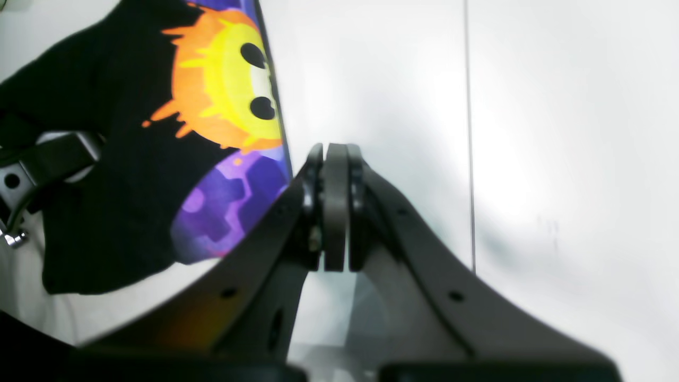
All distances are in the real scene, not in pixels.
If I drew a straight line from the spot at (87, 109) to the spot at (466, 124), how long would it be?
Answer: 0.286 meters
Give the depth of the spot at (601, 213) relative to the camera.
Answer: 0.136 meters, roughly.
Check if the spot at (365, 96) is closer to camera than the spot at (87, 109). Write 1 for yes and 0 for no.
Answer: 1
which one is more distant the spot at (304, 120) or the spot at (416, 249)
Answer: The spot at (304, 120) is farther.
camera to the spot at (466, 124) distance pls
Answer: I'd estimate 0.157 meters.
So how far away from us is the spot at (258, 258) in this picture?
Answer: Estimated at 0.069 meters.
